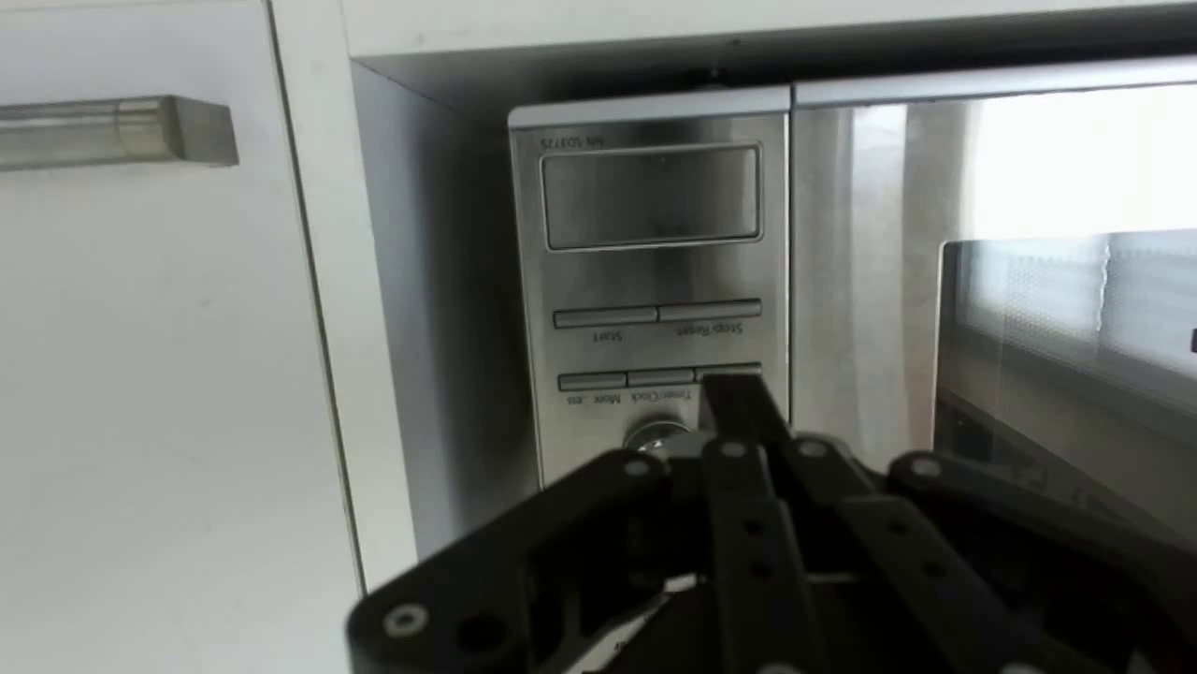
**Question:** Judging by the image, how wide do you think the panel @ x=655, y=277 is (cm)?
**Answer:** 8.5 centimeters

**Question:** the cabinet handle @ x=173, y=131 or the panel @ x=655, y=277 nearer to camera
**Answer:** The cabinet handle

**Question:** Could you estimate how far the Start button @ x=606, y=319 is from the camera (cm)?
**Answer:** 22.2 centimeters

